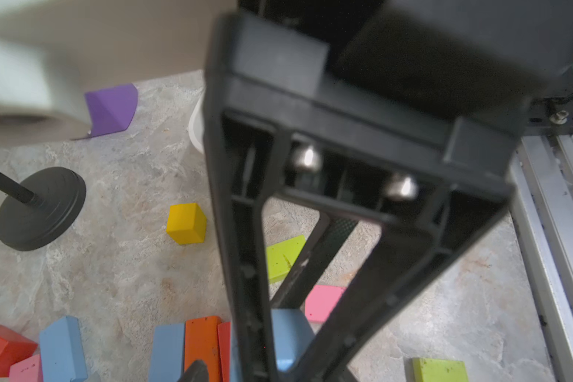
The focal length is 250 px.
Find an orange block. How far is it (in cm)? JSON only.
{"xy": [201, 328], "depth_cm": 21.0}
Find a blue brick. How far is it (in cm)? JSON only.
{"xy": [61, 340], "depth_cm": 22.7}
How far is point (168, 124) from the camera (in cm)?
35.7
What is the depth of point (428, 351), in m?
0.189
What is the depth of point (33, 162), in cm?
37.5
